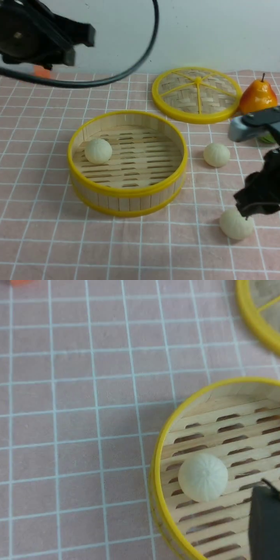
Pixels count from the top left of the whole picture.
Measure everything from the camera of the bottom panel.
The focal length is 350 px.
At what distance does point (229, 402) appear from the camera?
40.8 centimetres

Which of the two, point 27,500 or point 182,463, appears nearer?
point 182,463

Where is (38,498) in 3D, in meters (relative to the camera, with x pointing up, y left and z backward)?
(-0.084, 0.109, -0.391)

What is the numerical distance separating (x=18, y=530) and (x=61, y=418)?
0.128 meters

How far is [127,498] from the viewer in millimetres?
394

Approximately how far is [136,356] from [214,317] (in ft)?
0.412

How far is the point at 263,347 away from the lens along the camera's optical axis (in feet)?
1.536

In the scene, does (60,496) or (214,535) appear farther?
(60,496)

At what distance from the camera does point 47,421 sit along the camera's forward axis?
16.58 inches

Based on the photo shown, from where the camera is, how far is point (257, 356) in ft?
1.519

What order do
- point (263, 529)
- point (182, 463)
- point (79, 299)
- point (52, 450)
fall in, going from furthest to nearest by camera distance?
point (79, 299) → point (52, 450) → point (182, 463) → point (263, 529)

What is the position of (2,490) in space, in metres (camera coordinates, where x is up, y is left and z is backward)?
(-0.076, 0.146, -0.392)

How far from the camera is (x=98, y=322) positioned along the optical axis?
470 millimetres

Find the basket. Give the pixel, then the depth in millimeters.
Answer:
(154,474), 339 millimeters

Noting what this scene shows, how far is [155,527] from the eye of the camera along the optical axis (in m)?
0.383

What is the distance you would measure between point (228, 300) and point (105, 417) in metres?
0.245

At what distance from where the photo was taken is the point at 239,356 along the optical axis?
46.2 cm

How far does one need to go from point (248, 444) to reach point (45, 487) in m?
0.231
